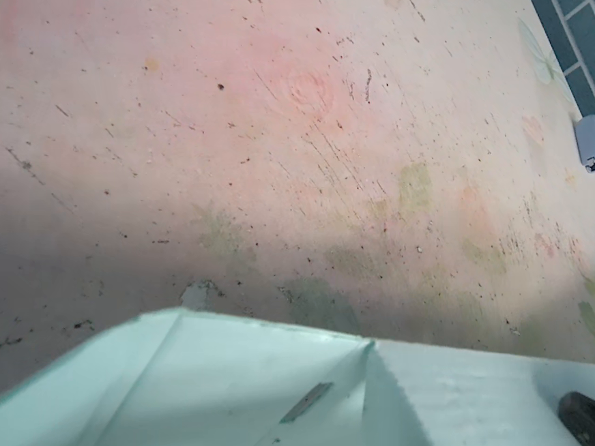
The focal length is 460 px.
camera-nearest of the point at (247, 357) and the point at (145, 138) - The point at (247, 357)
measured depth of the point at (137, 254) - 199 millimetres
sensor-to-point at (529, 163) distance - 412 millimetres
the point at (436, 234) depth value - 301 millimetres
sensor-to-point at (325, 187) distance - 264 millimetres
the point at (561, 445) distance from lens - 105 millimetres
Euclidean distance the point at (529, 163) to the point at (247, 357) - 401 millimetres
